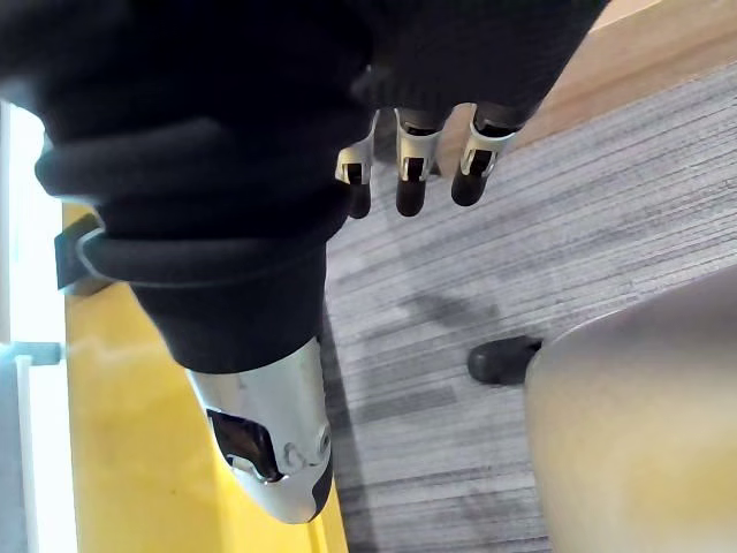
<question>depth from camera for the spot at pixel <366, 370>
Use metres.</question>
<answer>~0.665 m</answer>
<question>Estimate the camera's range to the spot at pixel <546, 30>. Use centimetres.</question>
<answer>~5.5 cm</answer>
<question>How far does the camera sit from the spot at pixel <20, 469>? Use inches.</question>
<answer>~30.7 in</answer>
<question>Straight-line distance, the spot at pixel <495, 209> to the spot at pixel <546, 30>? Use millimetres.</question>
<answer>~614 mm</answer>
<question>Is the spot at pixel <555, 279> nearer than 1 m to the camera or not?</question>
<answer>yep</answer>
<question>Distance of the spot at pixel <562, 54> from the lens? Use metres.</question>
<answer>~0.062 m</answer>
